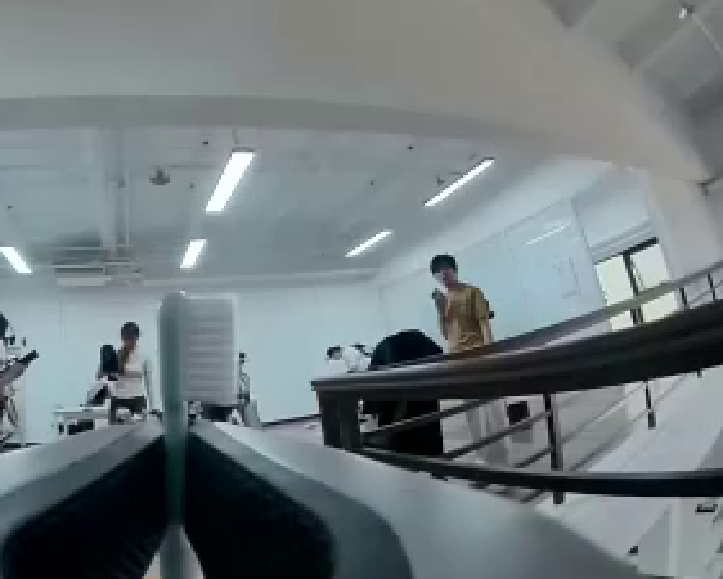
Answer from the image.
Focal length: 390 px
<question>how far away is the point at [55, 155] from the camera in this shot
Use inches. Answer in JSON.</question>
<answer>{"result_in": 105.4}</answer>
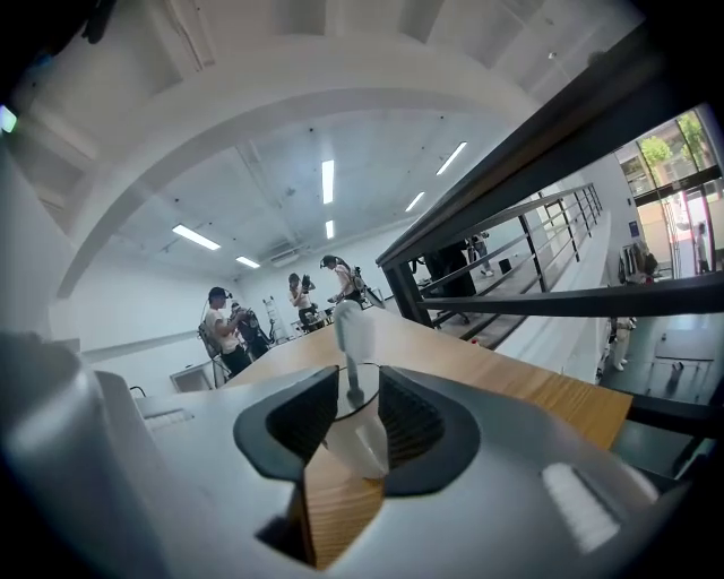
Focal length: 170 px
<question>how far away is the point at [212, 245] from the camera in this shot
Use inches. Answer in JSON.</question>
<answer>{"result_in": 100.8}</answer>
